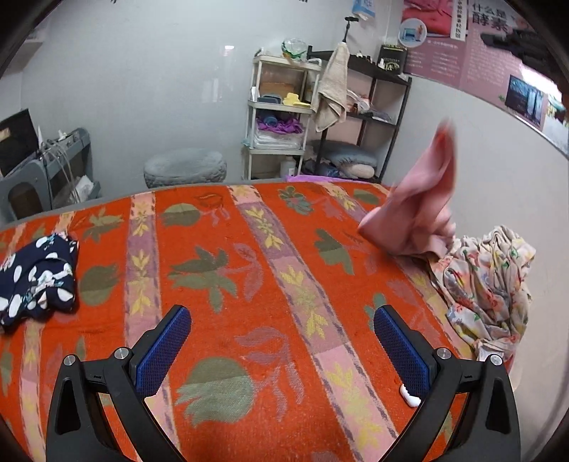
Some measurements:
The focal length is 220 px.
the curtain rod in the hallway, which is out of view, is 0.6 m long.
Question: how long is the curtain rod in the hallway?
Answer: the curtain rod in the hallway is 0.6 m long.

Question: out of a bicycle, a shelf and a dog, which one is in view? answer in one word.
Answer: shelf

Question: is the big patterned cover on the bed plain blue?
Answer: no, it's mostly orange-red with a leafy pattern.

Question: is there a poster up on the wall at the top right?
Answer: yes, there's a poster on the wall at the top right.

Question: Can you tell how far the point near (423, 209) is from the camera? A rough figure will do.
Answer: about 278 millimeters

